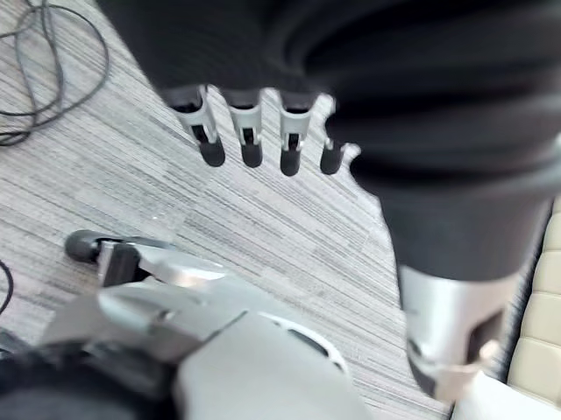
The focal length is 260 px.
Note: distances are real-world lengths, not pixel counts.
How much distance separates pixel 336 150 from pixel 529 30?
149mm

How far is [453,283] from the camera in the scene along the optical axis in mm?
73

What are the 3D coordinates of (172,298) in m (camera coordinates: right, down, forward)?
(-0.054, 0.038, 0.125)

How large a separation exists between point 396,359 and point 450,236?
88.5cm

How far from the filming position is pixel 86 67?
50.0 cm

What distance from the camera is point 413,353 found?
0.097 metres

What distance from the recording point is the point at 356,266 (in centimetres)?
73.7

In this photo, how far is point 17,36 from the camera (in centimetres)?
45.9

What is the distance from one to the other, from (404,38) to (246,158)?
15.8cm

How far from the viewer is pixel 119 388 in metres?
0.076

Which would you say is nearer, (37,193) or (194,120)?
(194,120)

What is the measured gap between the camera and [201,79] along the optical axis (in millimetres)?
76

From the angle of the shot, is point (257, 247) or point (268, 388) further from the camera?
point (257, 247)

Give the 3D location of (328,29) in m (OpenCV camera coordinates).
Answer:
(0.007, -0.033, 0.046)

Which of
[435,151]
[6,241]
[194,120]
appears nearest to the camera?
[435,151]

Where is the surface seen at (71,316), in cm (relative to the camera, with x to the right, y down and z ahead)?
(-9.7, 4.4, 11.9)

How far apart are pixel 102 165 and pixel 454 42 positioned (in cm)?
61.1

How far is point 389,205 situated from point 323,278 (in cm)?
65.5

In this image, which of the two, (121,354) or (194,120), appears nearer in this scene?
(121,354)

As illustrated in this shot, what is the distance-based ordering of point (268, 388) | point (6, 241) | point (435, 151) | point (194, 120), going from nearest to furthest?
point (435, 151) → point (268, 388) → point (194, 120) → point (6, 241)

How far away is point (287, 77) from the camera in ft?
0.205

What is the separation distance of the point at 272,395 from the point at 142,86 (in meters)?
0.628

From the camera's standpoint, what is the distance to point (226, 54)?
0.062 meters
